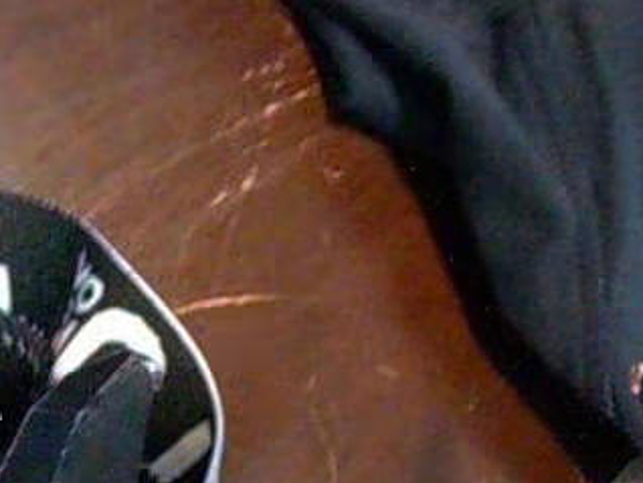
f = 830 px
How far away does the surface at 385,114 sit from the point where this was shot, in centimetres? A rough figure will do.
18 centimetres

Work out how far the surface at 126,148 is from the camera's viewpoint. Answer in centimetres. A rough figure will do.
17 centimetres

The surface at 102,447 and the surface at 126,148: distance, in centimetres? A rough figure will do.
9 centimetres

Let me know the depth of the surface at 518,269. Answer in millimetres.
169 millimetres

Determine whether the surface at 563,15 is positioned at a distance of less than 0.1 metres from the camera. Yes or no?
no

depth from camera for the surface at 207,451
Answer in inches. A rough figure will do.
5 inches

